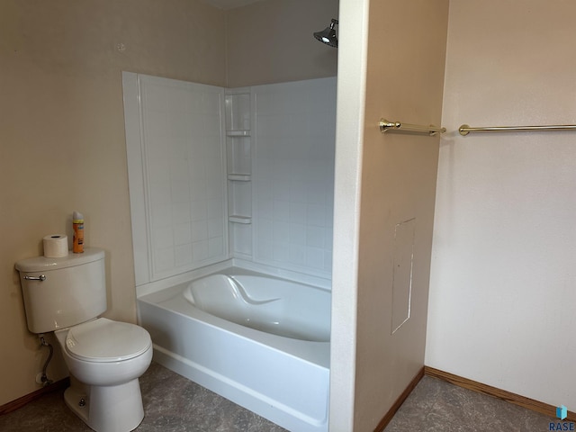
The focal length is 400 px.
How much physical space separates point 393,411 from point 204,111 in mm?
2268

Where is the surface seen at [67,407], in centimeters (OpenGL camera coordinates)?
(-117, -102, -214)

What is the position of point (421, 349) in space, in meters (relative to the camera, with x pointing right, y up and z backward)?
(0.80, -0.80, -2.39)

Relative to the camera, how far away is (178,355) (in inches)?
96.6

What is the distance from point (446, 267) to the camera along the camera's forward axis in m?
2.31

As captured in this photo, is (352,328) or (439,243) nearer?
(352,328)

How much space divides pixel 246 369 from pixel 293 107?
1674 millimetres

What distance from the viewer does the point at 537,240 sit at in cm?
202

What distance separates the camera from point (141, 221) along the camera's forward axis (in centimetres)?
259

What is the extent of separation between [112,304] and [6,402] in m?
0.69

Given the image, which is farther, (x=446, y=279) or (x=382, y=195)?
(x=446, y=279)

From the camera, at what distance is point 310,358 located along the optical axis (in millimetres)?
1862

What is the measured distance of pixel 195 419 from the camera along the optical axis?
6.73 ft

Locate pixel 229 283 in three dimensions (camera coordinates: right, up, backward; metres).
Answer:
(-0.44, -0.51, -3.01)

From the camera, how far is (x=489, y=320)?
86.8 inches

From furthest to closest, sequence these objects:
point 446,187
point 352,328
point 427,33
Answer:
point 446,187 > point 427,33 > point 352,328

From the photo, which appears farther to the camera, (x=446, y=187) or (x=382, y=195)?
(x=446, y=187)

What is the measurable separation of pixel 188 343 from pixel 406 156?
5.31 ft

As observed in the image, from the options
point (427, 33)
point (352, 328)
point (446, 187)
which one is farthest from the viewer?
point (446, 187)

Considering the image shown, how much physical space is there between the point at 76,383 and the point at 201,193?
4.65ft

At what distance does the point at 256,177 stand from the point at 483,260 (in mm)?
1625

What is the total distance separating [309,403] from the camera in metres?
1.88

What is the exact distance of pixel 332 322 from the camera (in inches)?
65.7
